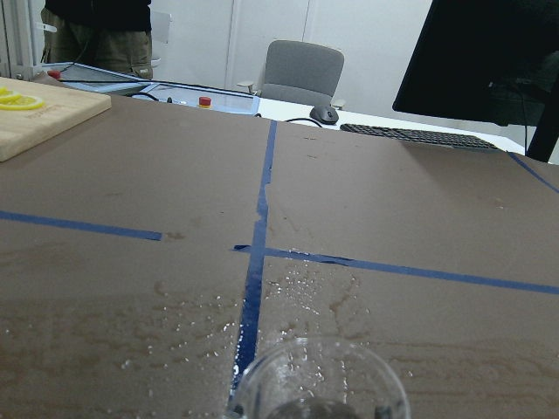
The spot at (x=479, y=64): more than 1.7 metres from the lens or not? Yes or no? No.
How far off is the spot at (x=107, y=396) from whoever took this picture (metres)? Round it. Around 0.18 metres.
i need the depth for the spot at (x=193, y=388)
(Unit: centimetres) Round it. Around 19 centimetres.
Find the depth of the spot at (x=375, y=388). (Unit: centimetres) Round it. Around 20 centimetres.
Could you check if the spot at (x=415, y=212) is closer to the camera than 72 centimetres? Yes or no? Yes.
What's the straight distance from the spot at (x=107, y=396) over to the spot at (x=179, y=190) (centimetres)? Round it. Around 22 centimetres.
